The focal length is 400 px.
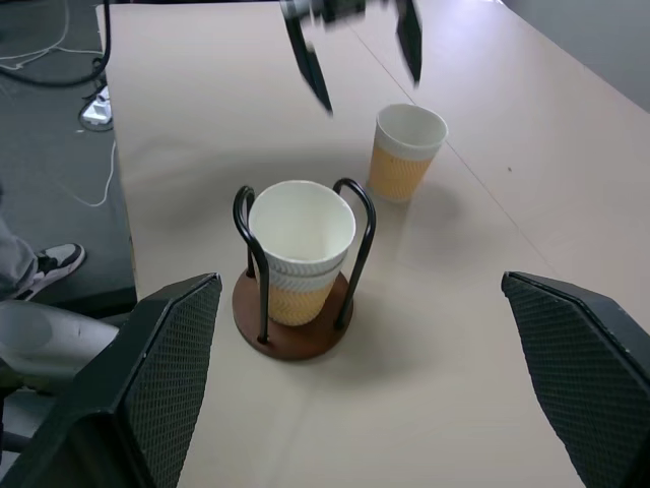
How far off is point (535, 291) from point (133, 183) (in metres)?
0.406

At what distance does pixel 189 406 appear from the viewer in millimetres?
79

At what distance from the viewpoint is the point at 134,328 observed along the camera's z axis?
0.071 meters

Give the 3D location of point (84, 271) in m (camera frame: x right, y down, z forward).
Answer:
(-0.690, 0.082, 1.166)

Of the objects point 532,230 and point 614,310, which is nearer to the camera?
point 614,310

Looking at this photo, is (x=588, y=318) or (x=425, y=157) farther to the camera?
(x=425, y=157)

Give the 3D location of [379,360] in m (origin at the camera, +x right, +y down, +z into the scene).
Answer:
(0.049, 0.095, 0.328)

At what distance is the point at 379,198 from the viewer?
43.8cm

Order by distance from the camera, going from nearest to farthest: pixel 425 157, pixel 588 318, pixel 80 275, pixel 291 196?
pixel 588 318 → pixel 291 196 → pixel 425 157 → pixel 80 275

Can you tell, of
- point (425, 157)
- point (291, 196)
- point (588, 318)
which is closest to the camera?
point (588, 318)

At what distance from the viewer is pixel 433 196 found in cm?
45.1

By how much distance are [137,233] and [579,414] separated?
374 mm

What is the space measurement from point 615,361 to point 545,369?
22mm

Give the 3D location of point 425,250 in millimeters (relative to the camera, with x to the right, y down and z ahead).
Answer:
(106, 7, 404)

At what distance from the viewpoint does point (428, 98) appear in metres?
0.568

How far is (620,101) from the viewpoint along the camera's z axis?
2.150 feet

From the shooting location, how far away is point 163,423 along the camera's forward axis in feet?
0.222

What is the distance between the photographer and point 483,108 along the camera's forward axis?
0.576m

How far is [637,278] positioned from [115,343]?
513 mm

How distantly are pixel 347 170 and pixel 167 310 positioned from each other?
39.7 cm

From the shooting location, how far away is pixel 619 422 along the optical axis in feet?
0.211

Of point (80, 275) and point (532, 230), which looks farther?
point (80, 275)

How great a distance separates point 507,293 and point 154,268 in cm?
31.6
